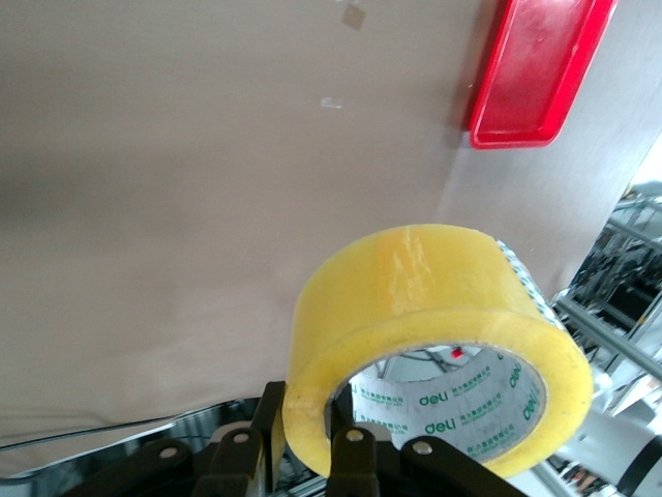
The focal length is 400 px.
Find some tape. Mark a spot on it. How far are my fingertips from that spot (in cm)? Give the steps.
Where the fingertips would meet: pixel (309, 404), depth: about 16.4 cm
Tape: pixel (417, 287), depth: about 12.1 cm
Forward = object depth - fingertip depth = 12.1 - 16.4 = -4.3 cm
Right of the fingertips: about 3.5 cm
Down from the fingertips: about -5.2 cm
Total distance = sqrt(forward^2 + right^2 + down^2) = sqrt((-4.3)^2 + 3.5^2 + (-5.2)^2) = 7.6 cm
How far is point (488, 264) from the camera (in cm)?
13.0
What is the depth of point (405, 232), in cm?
14.3
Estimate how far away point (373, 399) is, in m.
0.190
